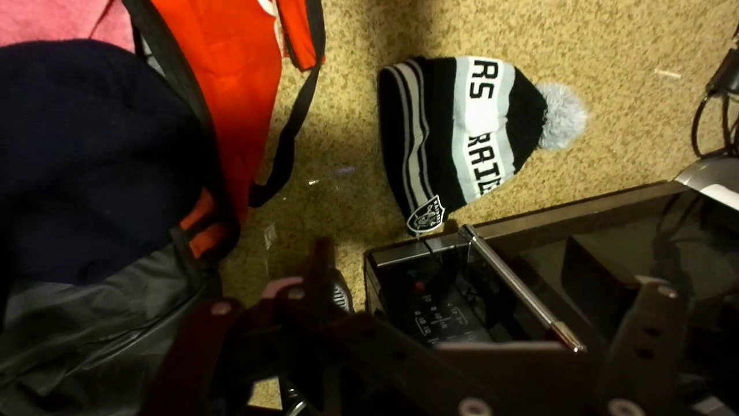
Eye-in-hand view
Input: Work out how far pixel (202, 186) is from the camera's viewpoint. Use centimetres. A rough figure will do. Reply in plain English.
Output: Somewhere near 38 cm.
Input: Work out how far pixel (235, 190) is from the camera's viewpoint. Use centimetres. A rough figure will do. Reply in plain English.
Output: Somewhere near 39 cm.
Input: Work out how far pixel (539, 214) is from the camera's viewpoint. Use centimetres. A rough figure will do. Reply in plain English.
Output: Somewhere near 60 cm.
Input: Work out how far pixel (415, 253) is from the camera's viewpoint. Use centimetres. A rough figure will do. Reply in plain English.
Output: Somewhere near 54 cm.
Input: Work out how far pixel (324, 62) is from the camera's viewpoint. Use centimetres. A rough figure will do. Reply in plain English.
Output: Somewhere near 43 cm.
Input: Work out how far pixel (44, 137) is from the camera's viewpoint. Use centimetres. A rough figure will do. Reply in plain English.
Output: Somewhere near 29 cm.
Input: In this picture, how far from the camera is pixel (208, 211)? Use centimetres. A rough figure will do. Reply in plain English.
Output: Pixel (208, 211) sits about 39 cm away.
